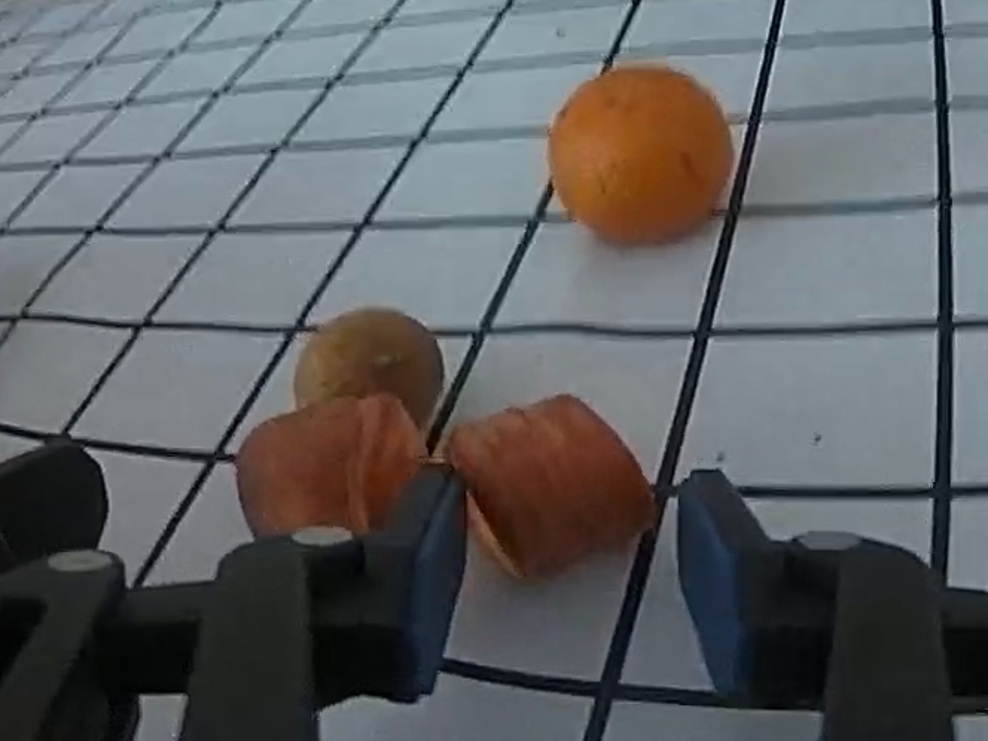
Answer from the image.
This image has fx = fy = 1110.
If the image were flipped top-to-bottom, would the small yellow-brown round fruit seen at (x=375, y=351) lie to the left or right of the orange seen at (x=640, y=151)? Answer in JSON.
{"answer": "left"}
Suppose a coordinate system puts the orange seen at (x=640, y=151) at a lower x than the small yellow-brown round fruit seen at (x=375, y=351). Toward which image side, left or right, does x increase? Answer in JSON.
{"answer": "left"}
